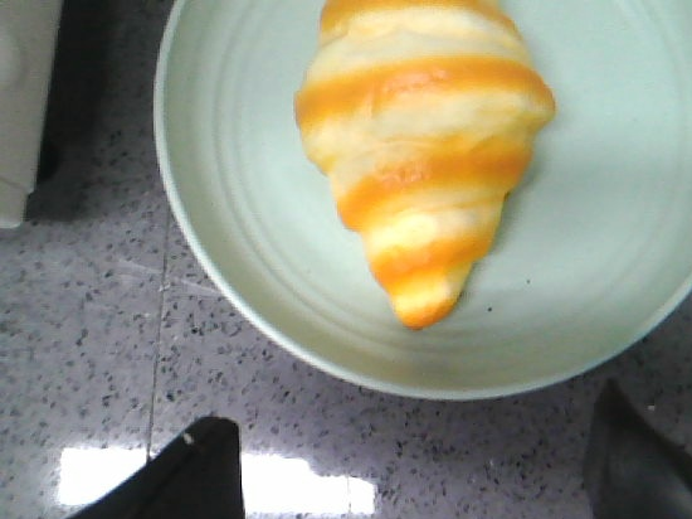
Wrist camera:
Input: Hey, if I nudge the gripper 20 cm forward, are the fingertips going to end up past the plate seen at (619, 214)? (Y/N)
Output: Y.
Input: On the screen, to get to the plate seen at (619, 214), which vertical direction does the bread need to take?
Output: Down.
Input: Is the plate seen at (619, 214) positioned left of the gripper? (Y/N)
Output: N.
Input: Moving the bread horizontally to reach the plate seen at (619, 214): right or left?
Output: Right.
